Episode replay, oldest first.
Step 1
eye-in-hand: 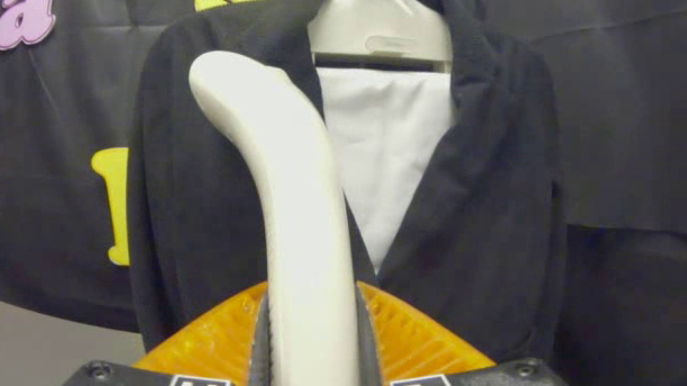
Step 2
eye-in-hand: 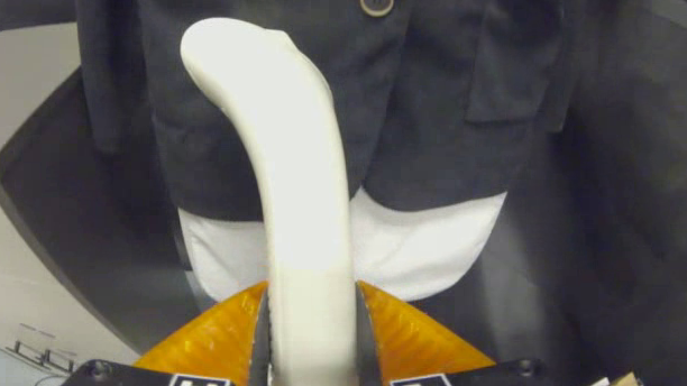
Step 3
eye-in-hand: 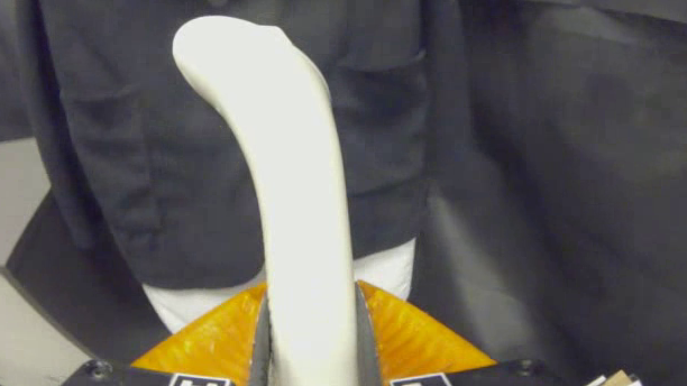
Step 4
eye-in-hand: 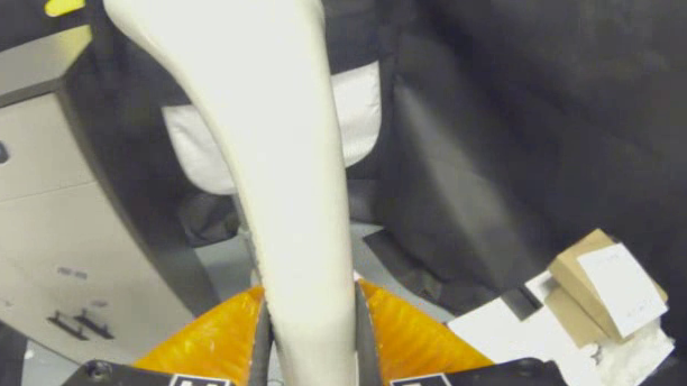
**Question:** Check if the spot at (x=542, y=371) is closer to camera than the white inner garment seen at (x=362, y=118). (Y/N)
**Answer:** Y

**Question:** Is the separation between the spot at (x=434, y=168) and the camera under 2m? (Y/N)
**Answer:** Y

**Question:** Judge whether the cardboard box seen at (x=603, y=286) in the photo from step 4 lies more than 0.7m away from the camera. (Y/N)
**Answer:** N

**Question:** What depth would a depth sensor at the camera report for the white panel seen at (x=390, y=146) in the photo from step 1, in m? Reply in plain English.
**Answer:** The distance from the camera to the white panel seen at (x=390, y=146) in the photo from step 1 is 0.278m.

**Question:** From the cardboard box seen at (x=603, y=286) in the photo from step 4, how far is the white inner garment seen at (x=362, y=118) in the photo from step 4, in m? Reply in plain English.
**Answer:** The distance from the cardboard box seen at (x=603, y=286) in the photo from step 4 to the white inner garment seen at (x=362, y=118) in the photo from step 4 is 0.523m.

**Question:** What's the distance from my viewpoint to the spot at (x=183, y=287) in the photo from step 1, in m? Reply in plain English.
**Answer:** The camera depth at the spot at (x=183, y=287) in the photo from step 1 is 0.259m.

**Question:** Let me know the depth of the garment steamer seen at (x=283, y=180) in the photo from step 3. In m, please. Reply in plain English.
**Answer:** The garment steamer seen at (x=283, y=180) in the photo from step 3 appears at a camera distance of 0.114m.

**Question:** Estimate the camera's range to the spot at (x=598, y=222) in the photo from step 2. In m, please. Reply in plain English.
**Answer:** The spot at (x=598, y=222) in the photo from step 2 is at a depth of 0.540m.

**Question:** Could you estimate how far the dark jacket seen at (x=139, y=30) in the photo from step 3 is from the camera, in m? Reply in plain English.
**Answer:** The dark jacket seen at (x=139, y=30) in the photo from step 3 has a depth from the camera of 0.226m.

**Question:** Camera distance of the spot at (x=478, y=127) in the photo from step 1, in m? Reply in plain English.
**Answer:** The range from the camera to the spot at (x=478, y=127) in the photo from step 1 is 0.274m.

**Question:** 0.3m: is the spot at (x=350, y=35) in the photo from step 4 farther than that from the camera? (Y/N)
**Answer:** Y

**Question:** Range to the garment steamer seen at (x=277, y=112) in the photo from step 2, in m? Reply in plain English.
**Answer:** The garment steamer seen at (x=277, y=112) in the photo from step 2 sits 0.113m from the camera.

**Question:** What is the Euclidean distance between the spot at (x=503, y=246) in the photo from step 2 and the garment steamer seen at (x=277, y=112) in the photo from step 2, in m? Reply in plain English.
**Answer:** Going straight from the spot at (x=503, y=246) in the photo from step 2 to the garment steamer seen at (x=277, y=112) in the photo from step 2 covers 0.835m.

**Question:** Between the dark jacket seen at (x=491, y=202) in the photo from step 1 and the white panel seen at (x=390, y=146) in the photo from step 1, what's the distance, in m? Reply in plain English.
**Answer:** Taking depth into account, the dark jacket seen at (x=491, y=202) in the photo from step 1 and the white panel seen at (x=390, y=146) in the photo from step 1 are 0.108m apart.

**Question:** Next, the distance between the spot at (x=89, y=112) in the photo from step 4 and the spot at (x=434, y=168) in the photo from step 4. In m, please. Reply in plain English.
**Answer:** The straight-line distance between the spot at (x=89, y=112) in the photo from step 4 and the spot at (x=434, y=168) in the photo from step 4 is 0.907m.

